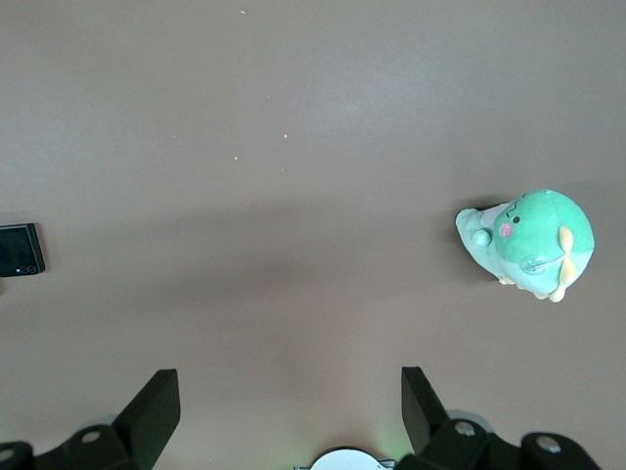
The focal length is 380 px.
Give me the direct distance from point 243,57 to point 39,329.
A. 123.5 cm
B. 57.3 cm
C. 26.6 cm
B
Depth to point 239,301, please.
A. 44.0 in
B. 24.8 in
B
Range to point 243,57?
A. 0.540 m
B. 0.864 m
A
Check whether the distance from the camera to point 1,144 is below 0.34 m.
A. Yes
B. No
B
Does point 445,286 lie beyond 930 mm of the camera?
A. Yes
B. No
B
